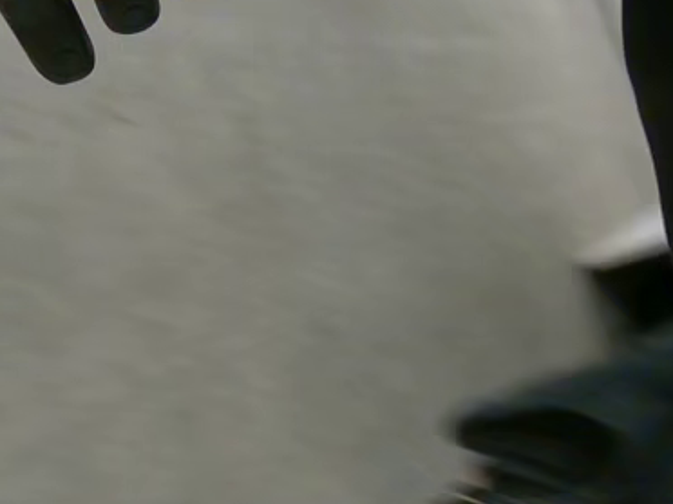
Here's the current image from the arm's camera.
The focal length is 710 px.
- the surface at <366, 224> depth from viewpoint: 1.12 meters
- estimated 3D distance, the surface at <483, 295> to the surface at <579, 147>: 0.80 meters
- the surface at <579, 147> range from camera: 1.92 meters
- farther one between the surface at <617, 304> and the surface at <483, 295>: The surface at <617, 304>
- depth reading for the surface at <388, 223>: 1.16 meters
